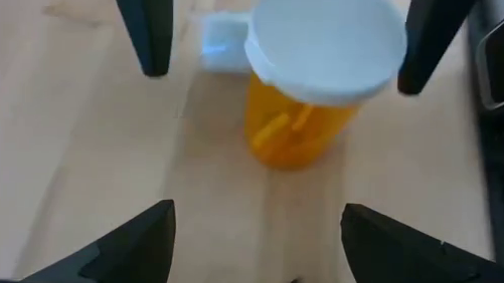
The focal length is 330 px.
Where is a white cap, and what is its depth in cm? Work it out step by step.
Pixel: (325, 45)
Endpoints: (250, 22), (403, 56)
Size in pixels = sqrt((403 - 250)^2 + (56 - 22)^2) = 157 px
Actual size: about 4.2 cm
Distance = focal length * actual size / size in pixels = 330 * 4.2 / 157 = 8.8 cm
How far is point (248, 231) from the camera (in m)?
0.13
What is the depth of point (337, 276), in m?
0.13
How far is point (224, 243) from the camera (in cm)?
12.9
